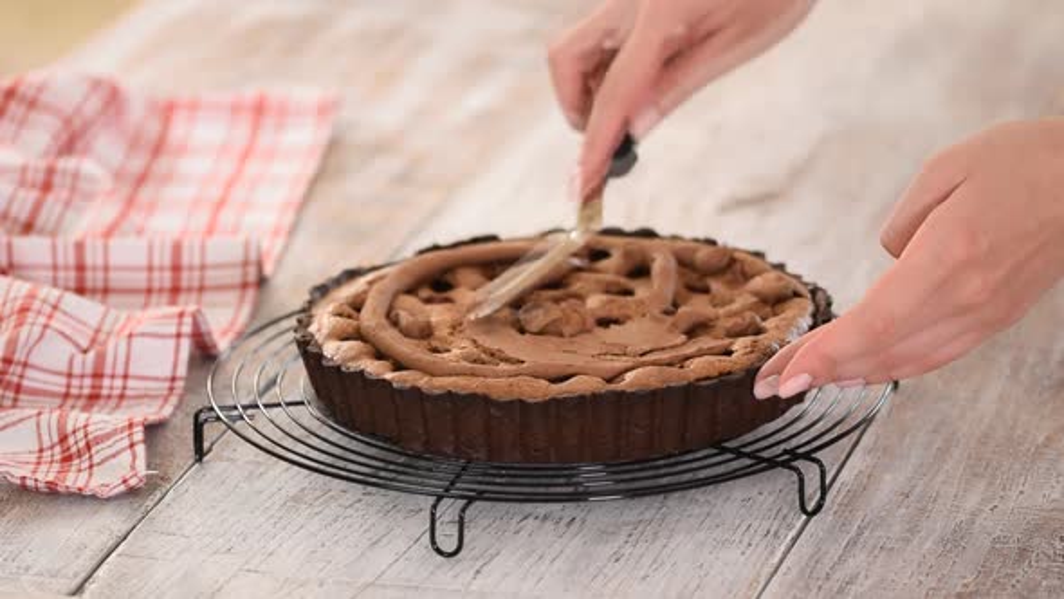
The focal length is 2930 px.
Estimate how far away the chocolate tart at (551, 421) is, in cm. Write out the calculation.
Edge pixels: (308, 293), (777, 418)
Physical span ~ 21.1 cm
Span in the image = sqrt((777 - 308)**2 + (418 - 293)**2) = 485 px
Depth = focal length * physical span / span in the image = 2930 * 21.1 / 485 = 127.5 cm
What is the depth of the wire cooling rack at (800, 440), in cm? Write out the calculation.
Edge pixels: (192, 414), (829, 493)
Physical span ~ 28.4 cm
Span in the image = sqrt((829 - 192)**2 + (493 - 414)**2) = 642 px
Depth = focal length * physical span / span in the image = 2930 * 28.4 / 642 = 129.6 cm
